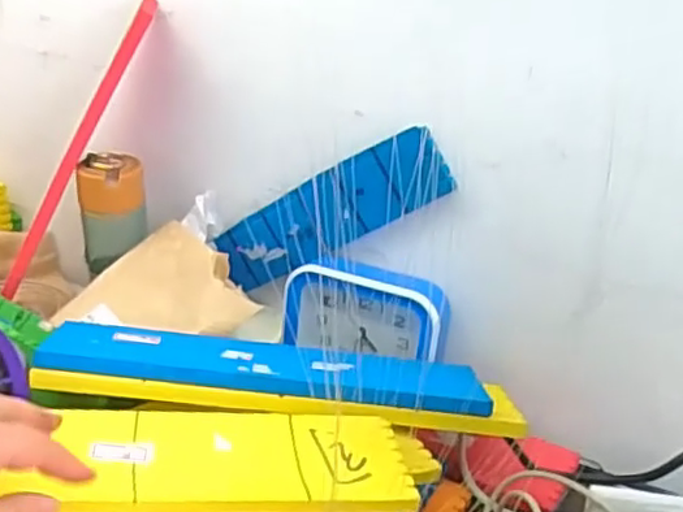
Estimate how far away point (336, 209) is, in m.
0.666
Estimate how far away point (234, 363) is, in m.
0.576
